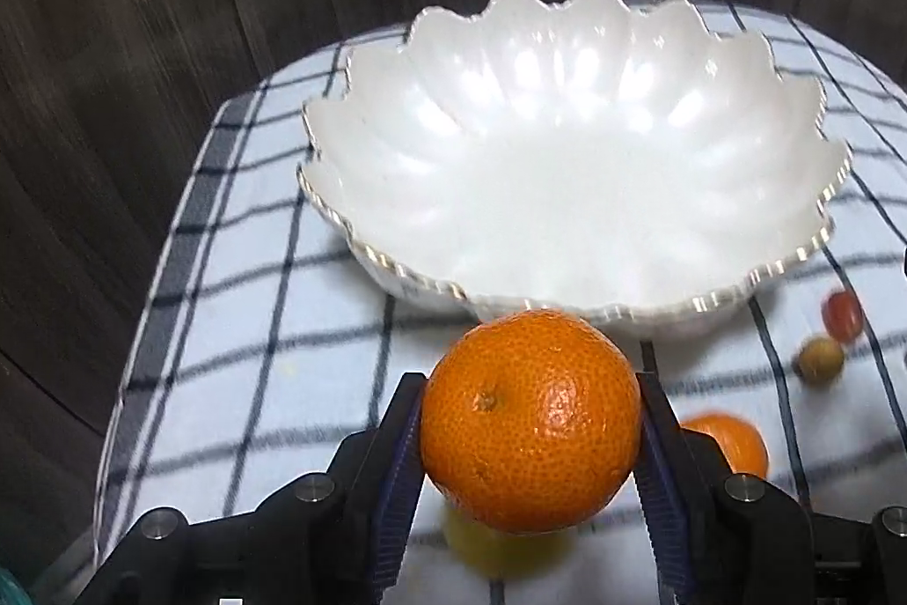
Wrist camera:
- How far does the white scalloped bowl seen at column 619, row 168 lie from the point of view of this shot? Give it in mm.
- 319 mm
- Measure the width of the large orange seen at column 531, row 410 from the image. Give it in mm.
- 41 mm
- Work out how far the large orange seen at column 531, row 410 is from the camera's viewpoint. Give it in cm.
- 9.2 cm
